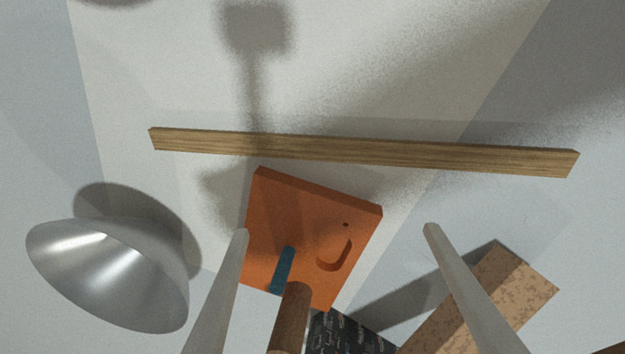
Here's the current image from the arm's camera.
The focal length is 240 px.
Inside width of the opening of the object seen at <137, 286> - 14.5 cm
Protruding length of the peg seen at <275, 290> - 4.0 cm
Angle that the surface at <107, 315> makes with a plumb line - 26 deg
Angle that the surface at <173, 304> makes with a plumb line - 36 deg
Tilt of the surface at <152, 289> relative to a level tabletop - 51 deg
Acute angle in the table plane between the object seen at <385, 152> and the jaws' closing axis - 1 deg
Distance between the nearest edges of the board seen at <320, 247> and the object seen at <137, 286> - 4.3 cm
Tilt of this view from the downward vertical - 31 deg
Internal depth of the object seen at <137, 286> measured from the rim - 5.7 cm
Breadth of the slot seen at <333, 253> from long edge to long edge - 2.4 cm
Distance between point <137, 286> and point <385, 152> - 29.8 cm
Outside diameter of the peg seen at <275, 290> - 1.2 cm
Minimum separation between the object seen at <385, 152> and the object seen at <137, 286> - 6.6 cm
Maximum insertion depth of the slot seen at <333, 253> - 1.0 cm
